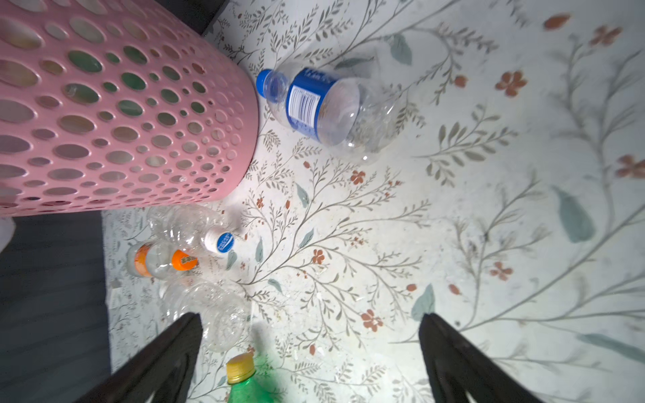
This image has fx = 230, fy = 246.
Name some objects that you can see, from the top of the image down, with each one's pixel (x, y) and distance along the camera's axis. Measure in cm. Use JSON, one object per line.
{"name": "pink plastic basket", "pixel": [110, 104], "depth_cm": 16.6}
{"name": "clear plastic bottle", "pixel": [354, 118], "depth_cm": 16.9}
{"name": "clear plastic bottle", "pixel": [197, 230], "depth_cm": 29.0}
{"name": "bottle with orange label", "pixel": [157, 258], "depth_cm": 34.7}
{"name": "clear plastic bottle", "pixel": [224, 314], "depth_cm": 27.4}
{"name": "green plastic bottle", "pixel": [241, 370], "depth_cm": 25.0}

